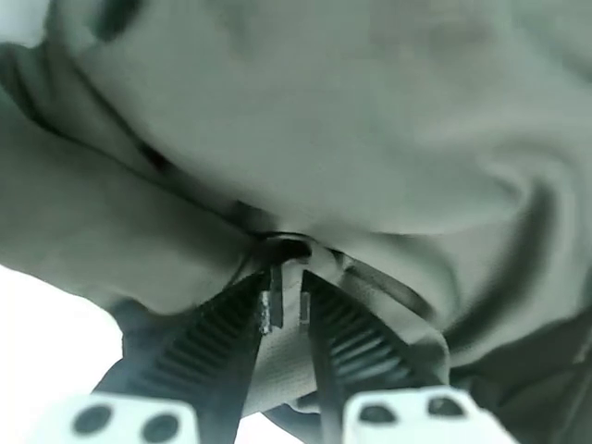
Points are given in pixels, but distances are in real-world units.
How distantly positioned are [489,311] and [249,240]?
0.302 ft

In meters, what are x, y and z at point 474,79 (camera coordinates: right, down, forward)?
(0.045, -0.038, 0.112)

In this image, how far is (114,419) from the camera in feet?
0.233

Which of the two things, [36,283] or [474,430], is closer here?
[474,430]

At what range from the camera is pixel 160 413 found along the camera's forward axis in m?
0.073

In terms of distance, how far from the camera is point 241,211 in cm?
13.6

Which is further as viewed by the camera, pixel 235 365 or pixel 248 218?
pixel 248 218

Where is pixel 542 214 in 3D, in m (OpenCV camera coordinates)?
(0.078, -0.003, 0.137)

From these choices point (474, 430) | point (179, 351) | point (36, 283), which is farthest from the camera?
point (36, 283)

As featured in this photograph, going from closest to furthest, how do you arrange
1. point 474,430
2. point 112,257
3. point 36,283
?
1. point 474,430
2. point 112,257
3. point 36,283

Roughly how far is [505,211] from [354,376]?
8.0 cm

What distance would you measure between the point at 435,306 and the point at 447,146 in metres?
0.060

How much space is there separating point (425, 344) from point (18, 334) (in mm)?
157

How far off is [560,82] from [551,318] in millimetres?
87

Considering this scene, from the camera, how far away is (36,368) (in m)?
0.174

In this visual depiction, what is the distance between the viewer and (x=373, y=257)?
0.140 m

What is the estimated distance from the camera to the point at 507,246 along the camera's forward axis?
0.145 meters

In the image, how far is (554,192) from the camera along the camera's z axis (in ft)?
0.434

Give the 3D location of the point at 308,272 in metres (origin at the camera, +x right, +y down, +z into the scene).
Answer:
(0.001, 0.016, 0.130)

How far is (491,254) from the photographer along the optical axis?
0.146m

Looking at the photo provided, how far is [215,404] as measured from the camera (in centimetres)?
8.1

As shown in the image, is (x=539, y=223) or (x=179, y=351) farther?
(x=539, y=223)

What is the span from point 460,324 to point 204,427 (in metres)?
0.113
